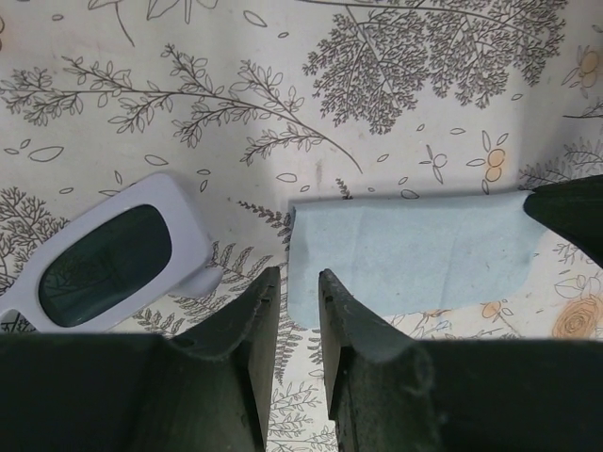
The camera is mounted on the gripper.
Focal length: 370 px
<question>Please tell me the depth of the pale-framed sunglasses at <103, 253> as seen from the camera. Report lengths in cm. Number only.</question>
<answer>13.0</answer>
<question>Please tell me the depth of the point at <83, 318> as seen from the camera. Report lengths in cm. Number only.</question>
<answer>12.2</answer>
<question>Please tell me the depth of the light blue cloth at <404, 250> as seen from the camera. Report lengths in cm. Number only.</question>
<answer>18.3</answer>
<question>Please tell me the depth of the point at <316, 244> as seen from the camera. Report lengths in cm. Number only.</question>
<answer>16.7</answer>
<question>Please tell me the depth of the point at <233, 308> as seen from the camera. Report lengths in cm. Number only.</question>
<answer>10.0</answer>
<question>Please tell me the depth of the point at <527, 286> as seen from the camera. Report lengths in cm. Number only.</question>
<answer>21.7</answer>
